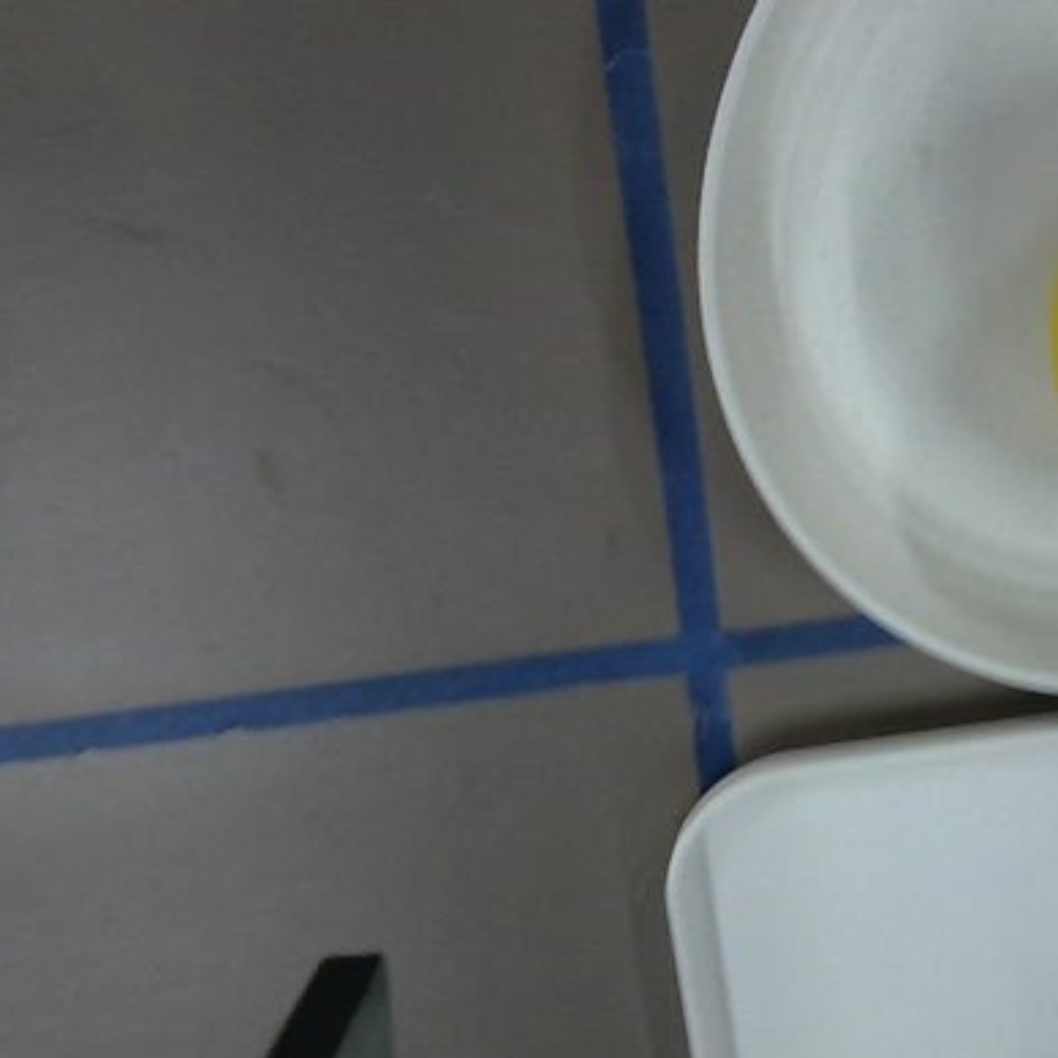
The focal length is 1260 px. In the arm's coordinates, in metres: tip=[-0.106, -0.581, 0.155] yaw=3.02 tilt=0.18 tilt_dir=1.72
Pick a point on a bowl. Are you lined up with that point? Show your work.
Bowl: at (966, 44)
Where the gripper would land: (694, 602)
Gap right in the picture ≈ 0.057 m
Gap up in the picture ≈ 0.121 m
Picture right, in the arm's axes = (cos(yaw), sin(yaw)) = (cos(3.02), sin(3.02)) = (-0.993, 0.121)
Picture up, in the arm's axes = (-sin(yaw), cos(yaw)) = (-0.121, -0.993)
Move = gap right × picture right + gap up × picture up = 0.057 × (-0.993, 0.121) + 0.121 × (-0.121, -0.993) = (-0.071, -0.113) m
Target = tip + move = (-0.106, -0.581) + (-0.071, -0.113) = (-0.177, -0.694) m
Length of the move = √((-0.071)² + (-0.113)²) = 0.133 m
Lined up (within 0.02 m)? 0.133 ≥ 0.02, so no
